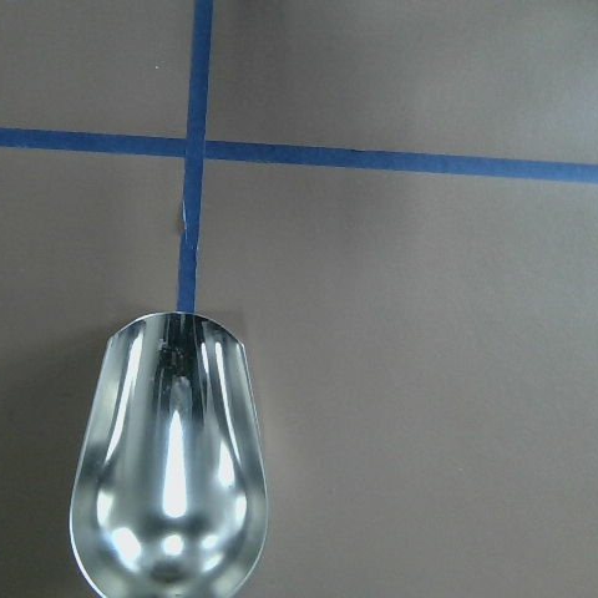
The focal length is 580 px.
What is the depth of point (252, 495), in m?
0.298
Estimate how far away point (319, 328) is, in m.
0.323
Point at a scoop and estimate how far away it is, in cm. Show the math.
Location: (168, 503)
Endpoints: (81, 455), (261, 455)
Size in the image = 261 − 81 = 180 px
Actual size ≈ 9.2 cm
Distance = focal length × actual size ÷ size in the image = 580 × 9.2 ÷ 180 = 29.6 cm
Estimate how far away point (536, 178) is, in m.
0.323
